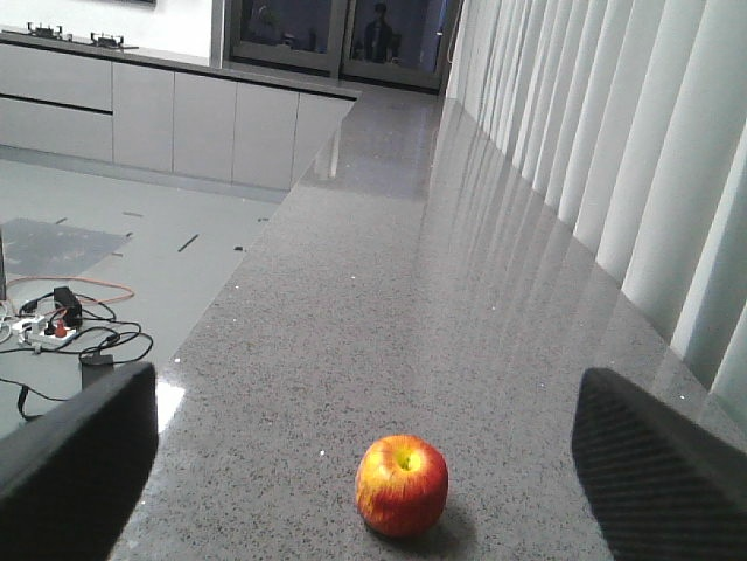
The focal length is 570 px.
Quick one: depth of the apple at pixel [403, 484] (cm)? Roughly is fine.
43 cm.
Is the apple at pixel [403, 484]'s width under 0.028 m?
No
